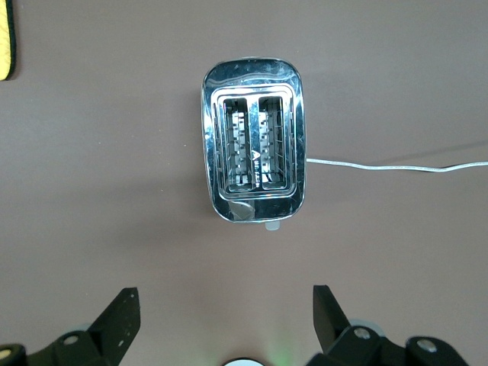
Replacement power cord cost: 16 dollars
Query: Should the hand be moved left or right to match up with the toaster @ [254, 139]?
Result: right
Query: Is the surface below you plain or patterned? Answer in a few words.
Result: Plain, greyish-brown
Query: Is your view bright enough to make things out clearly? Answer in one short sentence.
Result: Yes, the scene is evenly lit and bright enough to see clearly.
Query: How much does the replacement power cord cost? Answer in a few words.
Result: 16 dollars
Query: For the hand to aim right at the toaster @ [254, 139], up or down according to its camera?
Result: up
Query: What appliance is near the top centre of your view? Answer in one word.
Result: Toaster
